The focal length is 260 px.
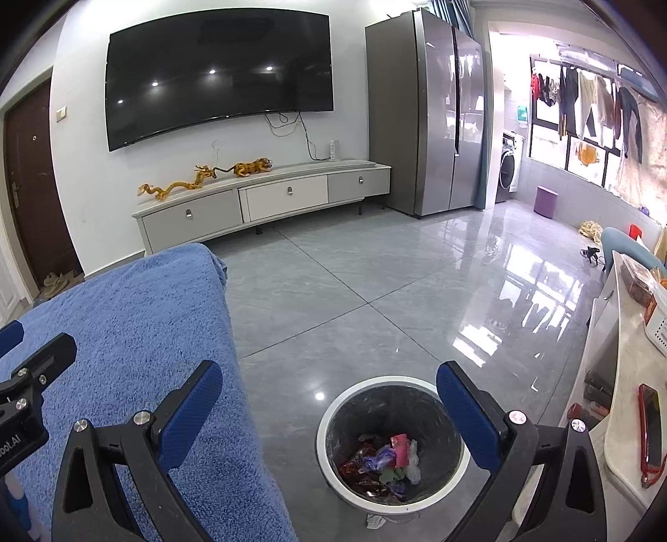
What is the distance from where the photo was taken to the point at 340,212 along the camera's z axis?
1991mm

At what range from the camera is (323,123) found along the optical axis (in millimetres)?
1639

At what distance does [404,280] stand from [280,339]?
25.28 inches

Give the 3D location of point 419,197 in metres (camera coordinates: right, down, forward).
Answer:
(0.664, -0.692, 1.733)

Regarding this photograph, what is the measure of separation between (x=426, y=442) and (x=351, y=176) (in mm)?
1688

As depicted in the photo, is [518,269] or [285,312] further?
[518,269]

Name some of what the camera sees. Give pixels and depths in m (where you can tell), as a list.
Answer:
- red phone (650, 430)
- low TV cabinet (267, 204): 1.486 m
- round white-rimmed trash bin (329, 413): 0.385 m
- white counter (625, 417)
- tall fridge (430, 113): 1.351 m
- small white scrap (377, 520)

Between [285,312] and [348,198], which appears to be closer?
[285,312]

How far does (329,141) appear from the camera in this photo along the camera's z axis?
174.9cm

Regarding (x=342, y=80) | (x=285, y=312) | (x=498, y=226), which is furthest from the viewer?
(x=498, y=226)

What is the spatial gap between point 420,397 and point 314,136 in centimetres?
185.4

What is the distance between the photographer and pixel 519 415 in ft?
0.199

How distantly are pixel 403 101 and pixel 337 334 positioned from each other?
169.5cm

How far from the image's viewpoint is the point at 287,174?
57.26 inches

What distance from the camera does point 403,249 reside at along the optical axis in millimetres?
1448

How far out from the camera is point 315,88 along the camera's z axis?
1.386 meters

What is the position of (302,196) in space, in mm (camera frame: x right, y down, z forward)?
(-181, -612, 1585)

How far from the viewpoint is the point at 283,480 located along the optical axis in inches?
19.18
